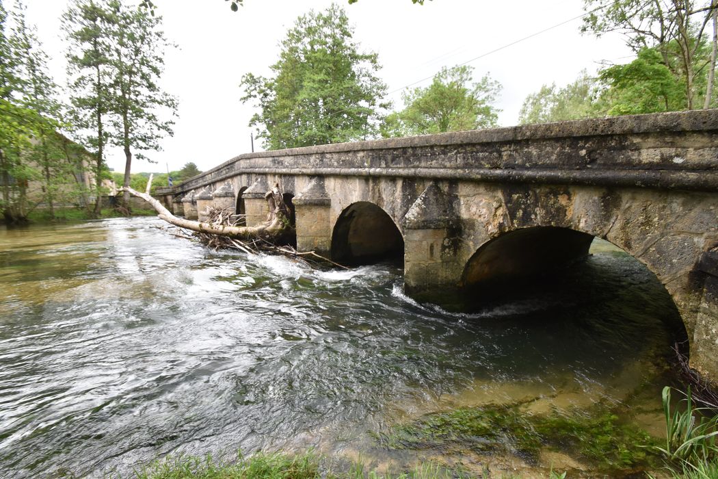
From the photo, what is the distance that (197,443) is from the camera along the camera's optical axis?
8.79 ft

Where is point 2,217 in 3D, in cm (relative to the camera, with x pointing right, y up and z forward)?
(-1754, 106, 1647)

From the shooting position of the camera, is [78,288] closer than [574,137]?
No

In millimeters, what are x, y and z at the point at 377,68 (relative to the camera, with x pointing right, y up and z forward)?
(1165, 11016, 21531)

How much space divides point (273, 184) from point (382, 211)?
4014 millimetres

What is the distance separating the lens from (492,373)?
366 centimetres

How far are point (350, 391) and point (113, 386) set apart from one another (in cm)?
244

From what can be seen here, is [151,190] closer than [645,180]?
No

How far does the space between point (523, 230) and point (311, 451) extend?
144 inches

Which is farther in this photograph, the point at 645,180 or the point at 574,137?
the point at 574,137

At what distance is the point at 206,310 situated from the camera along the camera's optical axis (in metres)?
5.59

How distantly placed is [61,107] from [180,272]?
1714 centimetres

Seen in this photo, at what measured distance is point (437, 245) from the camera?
192 inches

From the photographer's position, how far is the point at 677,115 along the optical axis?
270 centimetres

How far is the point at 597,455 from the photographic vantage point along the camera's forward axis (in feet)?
8.05

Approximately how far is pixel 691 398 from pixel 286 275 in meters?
6.69

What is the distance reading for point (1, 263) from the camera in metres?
8.63

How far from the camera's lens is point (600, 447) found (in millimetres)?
2529

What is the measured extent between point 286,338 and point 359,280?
2857 mm

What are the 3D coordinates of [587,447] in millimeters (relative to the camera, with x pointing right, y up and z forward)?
(1737, -1576, 2543)

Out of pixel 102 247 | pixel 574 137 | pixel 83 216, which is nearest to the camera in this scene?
pixel 574 137

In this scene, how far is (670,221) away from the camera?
2.84 meters

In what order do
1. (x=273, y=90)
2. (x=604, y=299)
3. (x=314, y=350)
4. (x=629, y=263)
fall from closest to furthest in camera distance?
1. (x=314, y=350)
2. (x=604, y=299)
3. (x=629, y=263)
4. (x=273, y=90)
